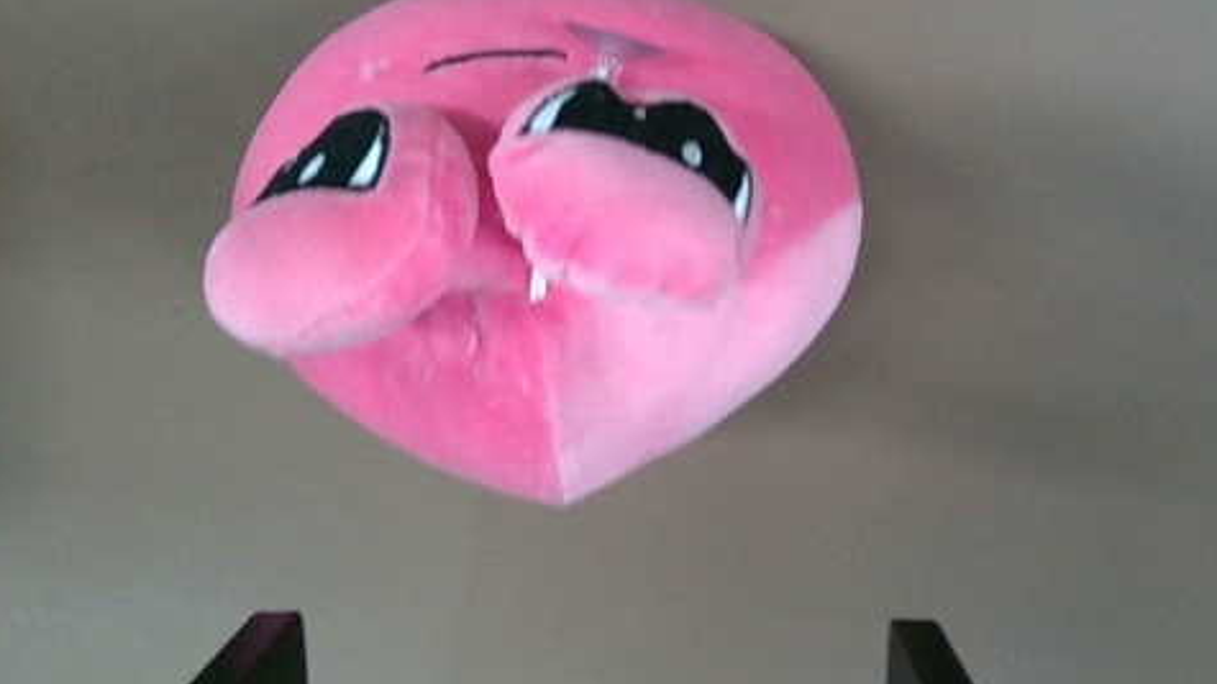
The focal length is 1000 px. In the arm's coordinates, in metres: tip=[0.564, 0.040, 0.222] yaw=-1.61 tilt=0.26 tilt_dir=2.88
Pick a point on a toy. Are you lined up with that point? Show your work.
Toy: pixel (544, 226)
Going straight down, the gripper lands at: (647, 383)
Gap right in the picture ~ -0.016 m
Gap up in the picture ~ 0.056 m
Picture right, in the arm's axes = (cos(yaw), sin(yaw)) = (cos(-1.61), sin(-1.61)) = (-0.039, -0.999)
Picture up, in the arm's axes = (-sin(yaw), cos(yaw)) = (0.999, -0.039)
Move = gap right * picture right + gap up * picture up = -0.016 * (-0.039, -0.999) + 0.056 * (0.999, -0.039) = (0.057, 0.014) m
Goal = tip + move = (0.564, 0.040) + (0.057, 0.014) = (0.621, 0.054) m
Length of the move = sqrt(0.057**2 + 0.014**2) = 0.059 m
Lined up (within 0.02 m)? 0.059 >= 0.02, so no
